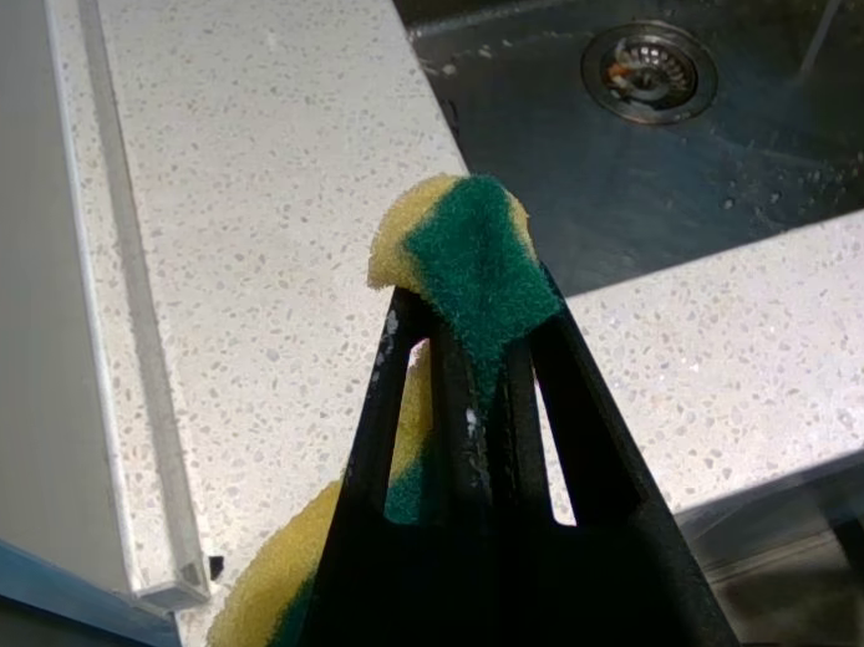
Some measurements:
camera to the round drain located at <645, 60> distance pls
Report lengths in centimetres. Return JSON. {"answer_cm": 68.8}
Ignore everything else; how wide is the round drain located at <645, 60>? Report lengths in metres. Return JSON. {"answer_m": 0.114}
